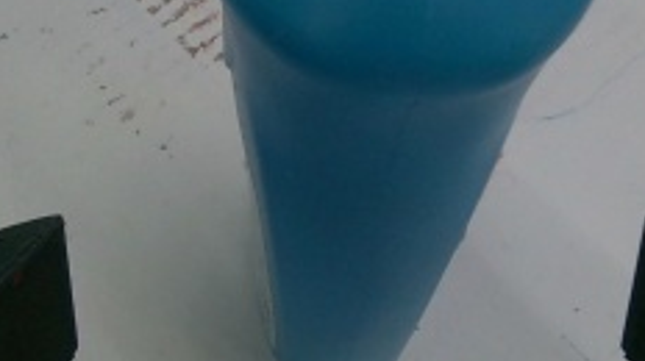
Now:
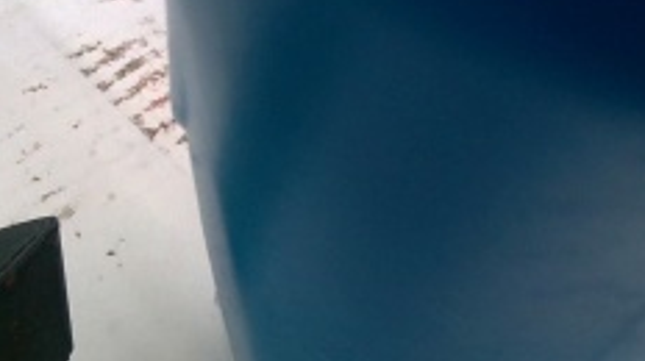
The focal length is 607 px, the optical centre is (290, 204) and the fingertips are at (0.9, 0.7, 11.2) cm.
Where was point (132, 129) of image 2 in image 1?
[177, 47]
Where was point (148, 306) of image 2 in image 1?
[193, 188]
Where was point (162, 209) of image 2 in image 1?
[203, 114]
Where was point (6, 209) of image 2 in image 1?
[81, 112]
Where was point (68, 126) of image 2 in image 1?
[125, 44]
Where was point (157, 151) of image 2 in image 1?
[198, 66]
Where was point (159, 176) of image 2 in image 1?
[200, 87]
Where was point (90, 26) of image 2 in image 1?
out of view
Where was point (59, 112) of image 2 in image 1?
[118, 32]
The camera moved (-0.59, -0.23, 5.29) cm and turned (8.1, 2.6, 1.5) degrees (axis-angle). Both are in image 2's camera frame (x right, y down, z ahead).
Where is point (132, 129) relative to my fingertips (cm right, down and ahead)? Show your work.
Match in image 1: (177, 47)
Lens distortion: small
Corrected for the turn = (177, 47) rotated by (-8.1, -2.6, -1.5) degrees = (149, 138)
Shift in x = 149 − 132 = 17 px
Pixels from centre = 149 − 290 = -141 px
Depth = (focal length × move right − pixels from centre × move ahead) / shift = (607 × (-0.59) − (-141) × 5.29) / 17 = (-358.13 − (-745.89)) / 17 = 387.76 / 17 = 22.8 cm
Right of the camera = (x − centre x) × depth / focal length = (132 − 290) × 22.8 / 607 = -5.9 cm
Down from the camera = (y − centre y) × depth / focal length = (129 − 204) × 22.8 / 607 = -2.8 cm
Offset = (right, down, depth) − fingertips = (-5.9, -2.8, 22.8) − (0.9, 0.7, 11.2) = (-6.8, -3.5, 11.6) cm
Between the fingers? no
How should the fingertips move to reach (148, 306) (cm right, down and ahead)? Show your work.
Match in image 1: (193, 188)
Lens distortion: small
Corrected for the turn = (193, 188) rotated by (-8.1, -2.6, -1.5) degrees = (164, 277)
Shift in y = 277 − 306 = -29 px
Pixels from centre = 277 − 204 = 73 px
Depth = (focal length × move down − pixels from centre × move ahead) / shift = (607 × (-0.23) − 73 × 5.29) / (-29) = (-139.61 − 386.17) / (-29) = -525.78 / (-29) = 18.1 cm
Right of the camera = (x − centre x) × depth / focal length = (148 − 290) × 18.1 / 607 = -4.2 cm
Down from the camera = (y − centre y) × depth / focal length = (306 − 204) × 18.1 / 607 = 3.0 cm
Offset = (right, down, depth) − fingertips = (-4.2, 3.0, 18.1) − (0.9, 0.7, 11.2) = (-5.1, 2.3, 6.9) cm
Between the fingers? no
